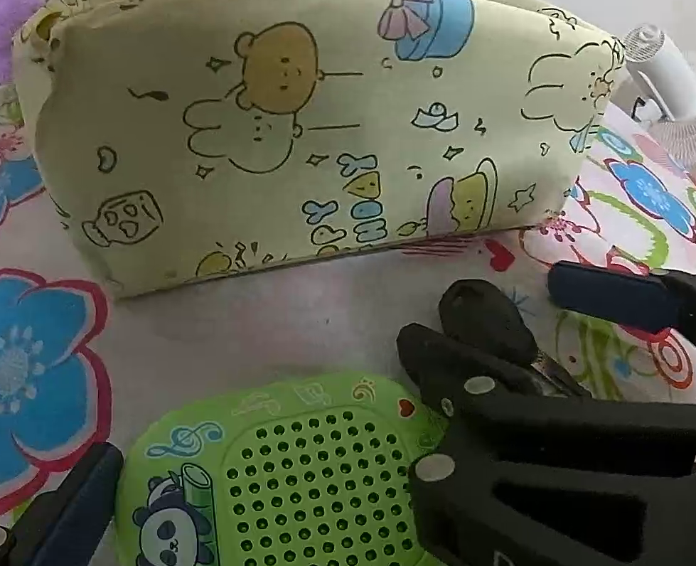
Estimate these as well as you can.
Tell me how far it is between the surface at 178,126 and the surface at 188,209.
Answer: 2.8 cm
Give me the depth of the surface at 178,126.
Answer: 9.6 cm
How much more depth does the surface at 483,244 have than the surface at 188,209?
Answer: 6.4 cm
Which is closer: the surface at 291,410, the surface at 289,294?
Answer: The surface at 291,410
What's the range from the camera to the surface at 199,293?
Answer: 14.4 cm
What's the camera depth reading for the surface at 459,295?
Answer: 15.3 cm
